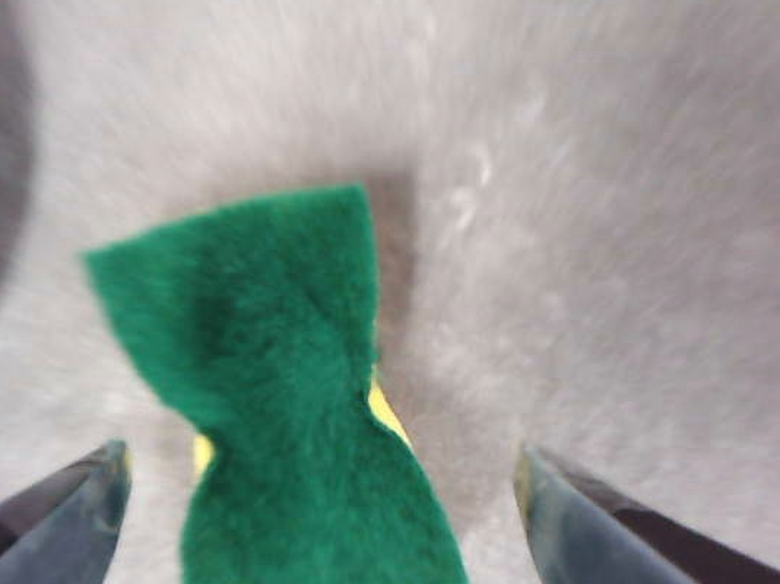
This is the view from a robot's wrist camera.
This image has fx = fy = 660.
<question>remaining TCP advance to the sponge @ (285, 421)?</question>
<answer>0.018 m</answer>
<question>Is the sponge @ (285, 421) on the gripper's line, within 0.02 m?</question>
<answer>yes</answer>
